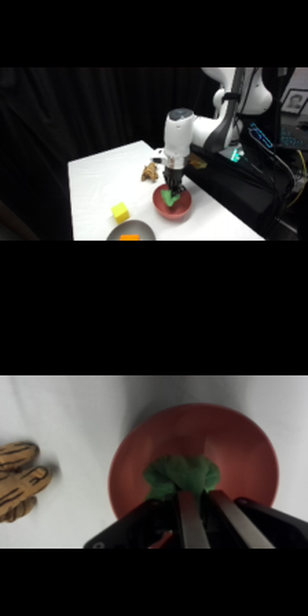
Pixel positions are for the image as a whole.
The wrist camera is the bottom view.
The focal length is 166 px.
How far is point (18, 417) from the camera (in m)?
0.208
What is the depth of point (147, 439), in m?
0.200
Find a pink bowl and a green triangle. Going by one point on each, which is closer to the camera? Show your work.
Pink bowl: at (234, 439), depth ≈ 19.1 cm
Green triangle: at (180, 473), depth ≈ 13.9 cm
Compare the depths: 13.9 < 19.1
Answer: green triangle
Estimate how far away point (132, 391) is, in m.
0.198
